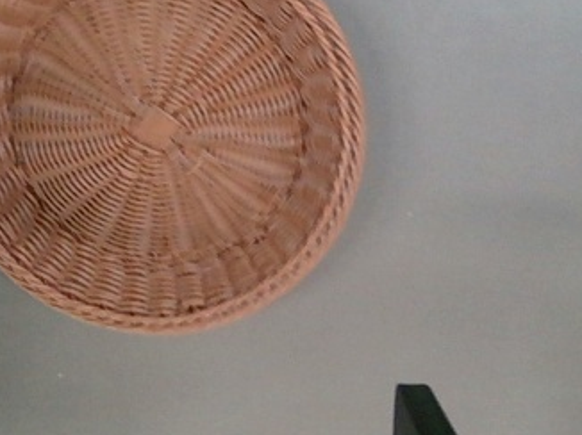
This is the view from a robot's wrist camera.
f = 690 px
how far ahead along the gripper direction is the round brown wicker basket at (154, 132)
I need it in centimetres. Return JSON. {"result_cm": 36}
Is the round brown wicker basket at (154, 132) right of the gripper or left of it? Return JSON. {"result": "left"}
